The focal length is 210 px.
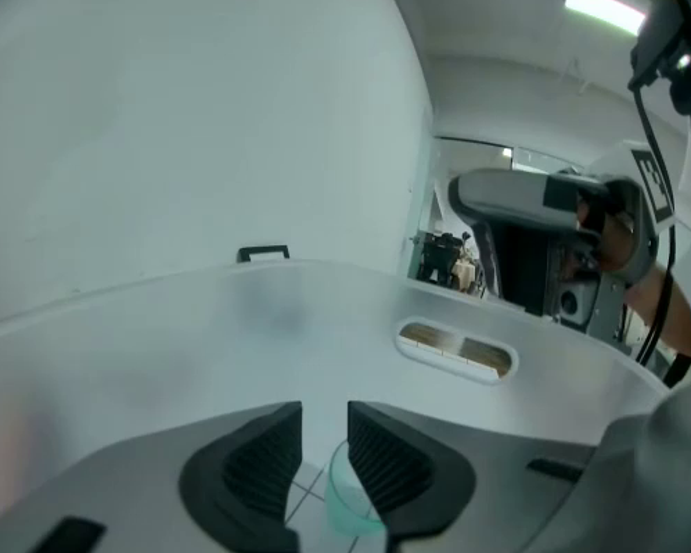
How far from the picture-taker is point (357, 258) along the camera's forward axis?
0.97 m

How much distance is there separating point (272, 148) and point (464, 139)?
6.605 feet

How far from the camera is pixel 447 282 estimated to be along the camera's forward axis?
241.3 cm

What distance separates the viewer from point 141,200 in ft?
0.76

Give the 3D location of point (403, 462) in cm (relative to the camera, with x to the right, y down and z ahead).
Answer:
(2.3, 6.5, 5.7)

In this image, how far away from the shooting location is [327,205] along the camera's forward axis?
68.0cm

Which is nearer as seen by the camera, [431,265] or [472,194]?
[472,194]

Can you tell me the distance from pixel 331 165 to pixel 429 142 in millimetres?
1454

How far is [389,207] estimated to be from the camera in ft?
3.90

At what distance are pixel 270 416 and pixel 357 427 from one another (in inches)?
1.65

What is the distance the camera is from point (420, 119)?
4.610 ft

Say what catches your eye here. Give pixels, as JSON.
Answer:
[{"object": "cup", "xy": [351, 502]}]

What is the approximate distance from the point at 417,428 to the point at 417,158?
5.978 ft

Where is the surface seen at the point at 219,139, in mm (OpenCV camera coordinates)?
(-229, -268, 323)

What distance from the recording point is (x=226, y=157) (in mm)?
347

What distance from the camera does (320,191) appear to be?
62.9 cm

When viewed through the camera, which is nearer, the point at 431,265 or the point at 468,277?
the point at 431,265
